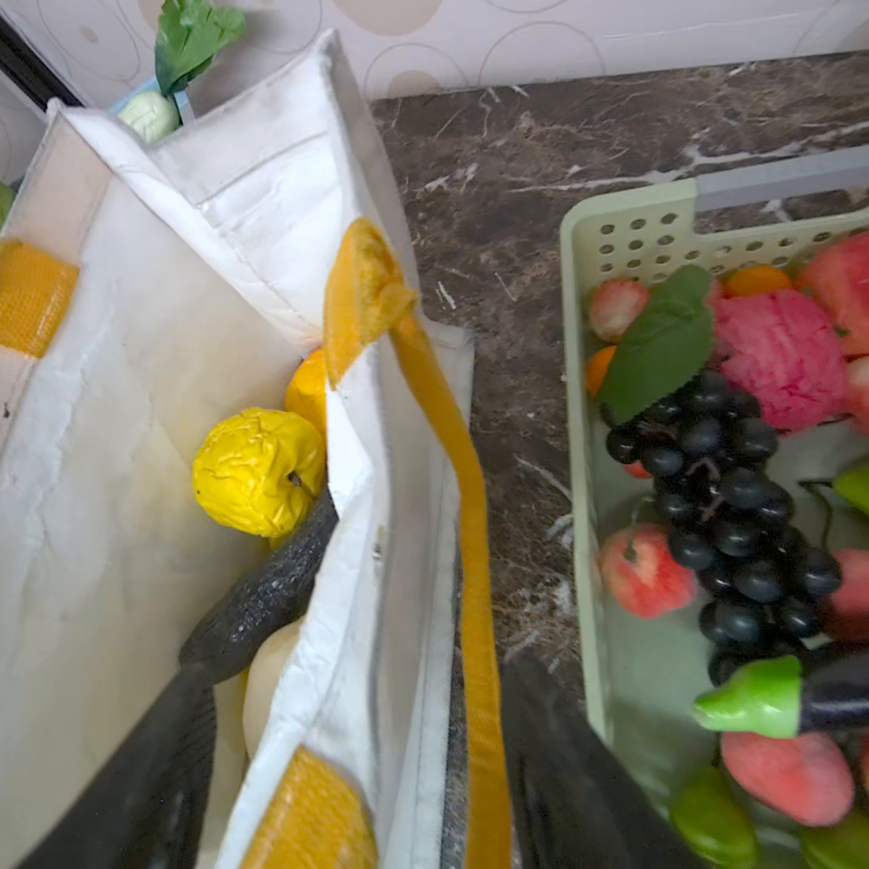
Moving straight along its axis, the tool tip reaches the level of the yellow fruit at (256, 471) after 0.163 m.
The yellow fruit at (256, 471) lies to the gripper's left.
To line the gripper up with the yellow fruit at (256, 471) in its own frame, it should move 0.049 m to the left and 0.074 m down.
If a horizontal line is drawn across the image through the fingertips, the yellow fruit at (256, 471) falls above it.
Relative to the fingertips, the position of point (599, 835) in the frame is lower.
